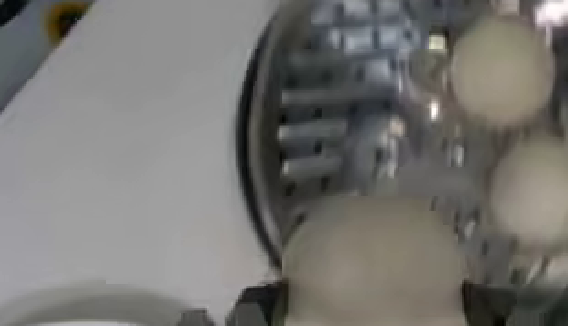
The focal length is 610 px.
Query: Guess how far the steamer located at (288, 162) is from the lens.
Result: Approximately 393 millimetres
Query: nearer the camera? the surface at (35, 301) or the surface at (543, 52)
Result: The surface at (543, 52)
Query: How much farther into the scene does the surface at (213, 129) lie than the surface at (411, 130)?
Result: Approximately 123 millimetres
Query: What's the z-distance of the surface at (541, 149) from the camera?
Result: Approximately 399 millimetres
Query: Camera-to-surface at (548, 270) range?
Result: Approximately 413 millimetres
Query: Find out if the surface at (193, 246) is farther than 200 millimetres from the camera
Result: Yep
